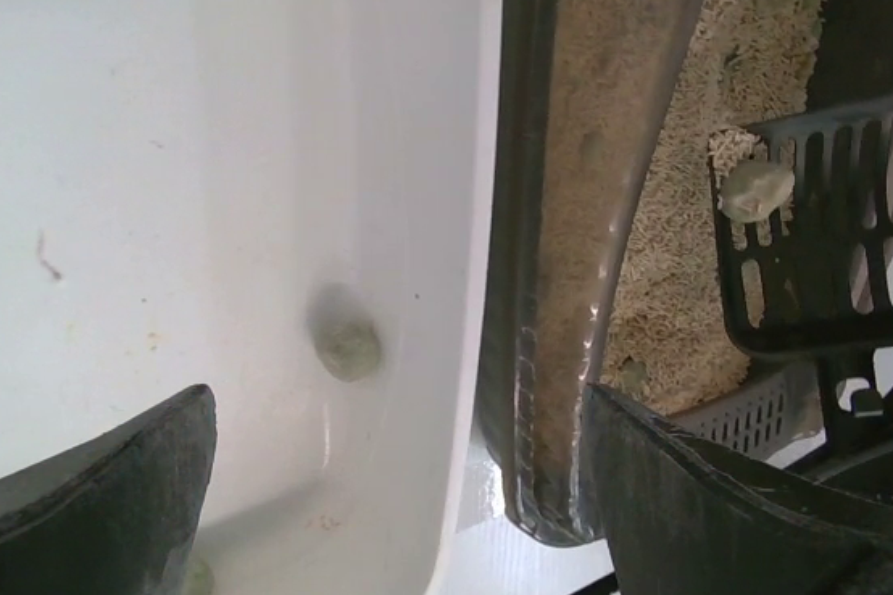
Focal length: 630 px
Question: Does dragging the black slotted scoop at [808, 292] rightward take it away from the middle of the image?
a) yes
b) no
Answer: a

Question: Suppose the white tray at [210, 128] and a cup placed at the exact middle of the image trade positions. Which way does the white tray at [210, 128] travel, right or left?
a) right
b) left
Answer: a

